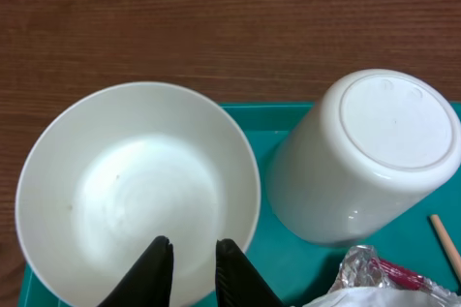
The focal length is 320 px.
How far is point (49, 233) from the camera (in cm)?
16.1
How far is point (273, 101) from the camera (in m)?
0.24
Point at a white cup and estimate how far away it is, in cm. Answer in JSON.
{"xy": [370, 153], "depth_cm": 12.3}
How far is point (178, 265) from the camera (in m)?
0.17
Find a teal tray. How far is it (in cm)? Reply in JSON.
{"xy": [296, 265], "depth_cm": 18.4}
